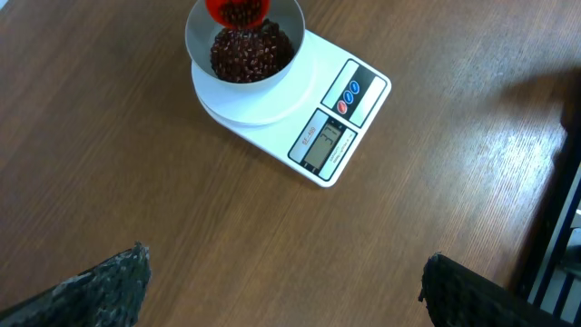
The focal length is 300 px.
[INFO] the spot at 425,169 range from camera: 13.6 in
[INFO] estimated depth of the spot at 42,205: 13.9 in
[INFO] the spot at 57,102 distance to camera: 15.0 in
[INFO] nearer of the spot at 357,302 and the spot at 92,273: the spot at 92,273
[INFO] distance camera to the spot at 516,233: 13.0 in
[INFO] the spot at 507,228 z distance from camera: 13.0 in
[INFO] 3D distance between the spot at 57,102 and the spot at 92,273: 16.3 in
